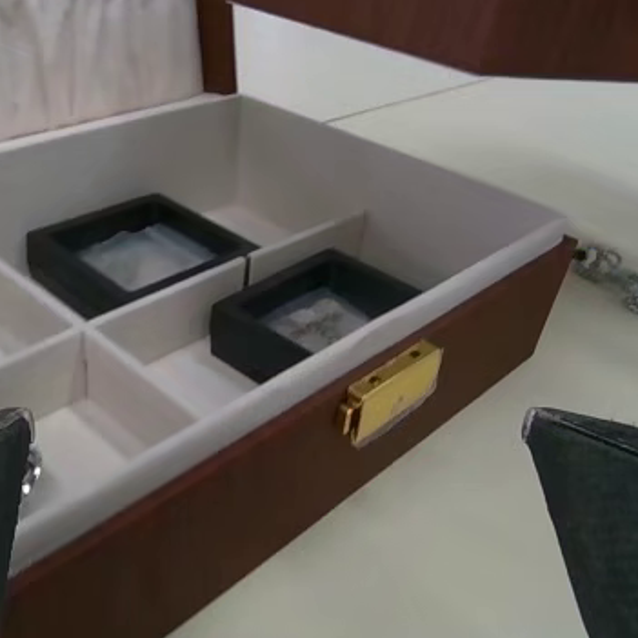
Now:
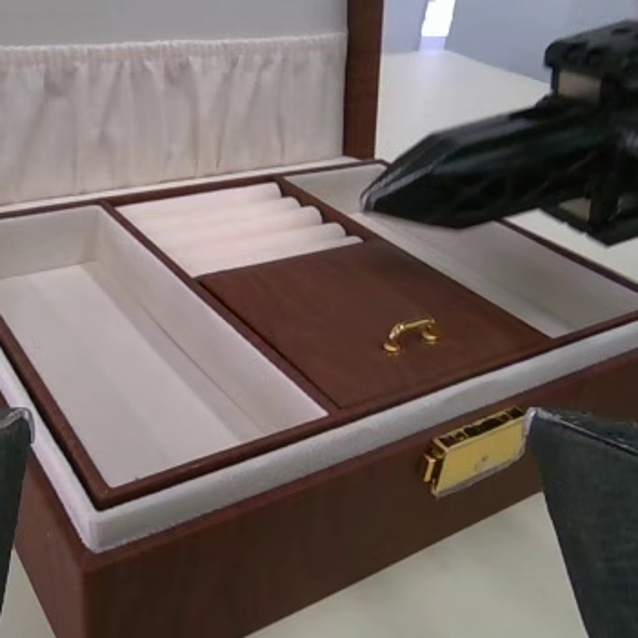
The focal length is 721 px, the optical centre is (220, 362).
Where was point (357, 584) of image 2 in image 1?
[285, 548]
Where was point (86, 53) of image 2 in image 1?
out of view
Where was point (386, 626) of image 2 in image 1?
[321, 587]
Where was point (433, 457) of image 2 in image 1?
[350, 407]
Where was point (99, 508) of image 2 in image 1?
hidden
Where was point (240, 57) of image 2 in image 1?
out of view
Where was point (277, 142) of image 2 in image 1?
[133, 83]
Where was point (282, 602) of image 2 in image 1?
[212, 584]
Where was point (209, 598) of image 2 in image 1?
[134, 599]
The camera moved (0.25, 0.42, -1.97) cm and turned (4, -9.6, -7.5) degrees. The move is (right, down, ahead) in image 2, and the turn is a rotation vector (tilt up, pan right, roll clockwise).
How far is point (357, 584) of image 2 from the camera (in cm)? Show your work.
In image 1: (285, 548)
Lens distortion: small
Corrected for the turn = (285, 548) rotated by (-4, 9.6, 7.5) degrees = (382, 624)
Shift in y = 624 − 584 = 40 px
Pixels from centre = 624 − 362 = 262 px
Depth = (focal length × move down − pixels from centre × move ahead) ÷ shift = (721 × 0.42 − 262 × (-1.97)) ÷ 40 = (302.82 − (-516.14)) ÷ 40 = 818.96 ÷ 40 = 20.5 cm
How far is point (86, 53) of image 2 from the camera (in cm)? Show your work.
In image 1: out of view, so can't triangulate
Depth ≈ 29.7 cm
